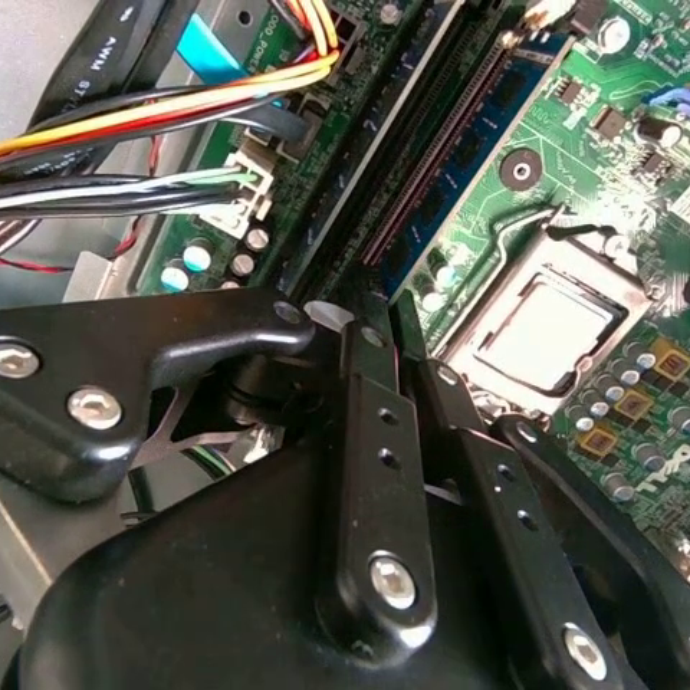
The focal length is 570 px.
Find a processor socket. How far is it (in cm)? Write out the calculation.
Location: (536, 334)
Opposite edges: (488, 390), (602, 257)
Size in the image = √((602 − 488)² + (390 − 257)²) = 175 px
Actual size ≈ 5.5 cm
Depth = focal length × actual size ÷ size in the image = 570 × 5.5 ÷ 175 = 17.9 cm
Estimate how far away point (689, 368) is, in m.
0.194
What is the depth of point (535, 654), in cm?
6.5
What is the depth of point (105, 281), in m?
0.182
